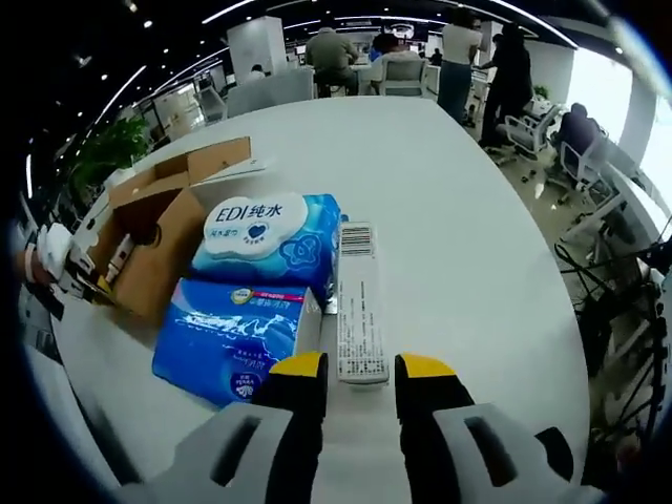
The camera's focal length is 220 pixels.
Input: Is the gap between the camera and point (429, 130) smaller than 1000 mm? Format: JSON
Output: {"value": true}
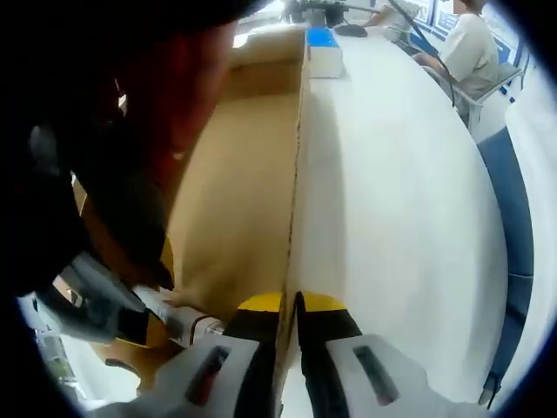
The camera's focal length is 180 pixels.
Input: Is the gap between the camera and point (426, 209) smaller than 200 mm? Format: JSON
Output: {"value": true}
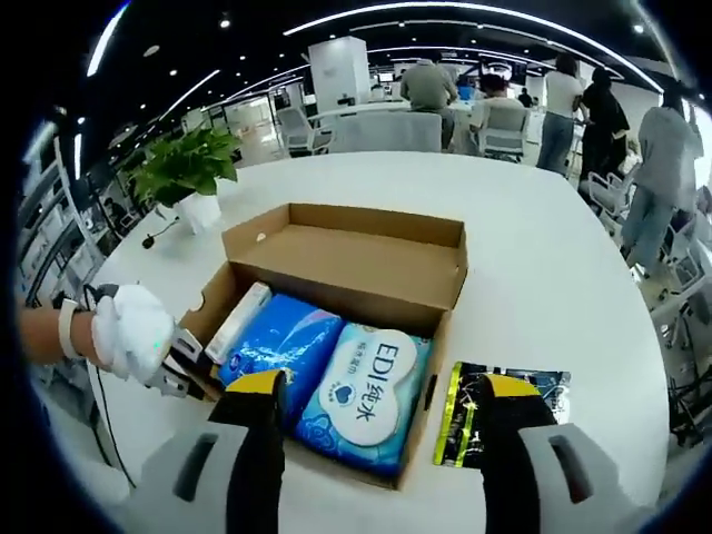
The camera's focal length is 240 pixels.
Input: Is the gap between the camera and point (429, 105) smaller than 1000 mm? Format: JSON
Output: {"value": false}
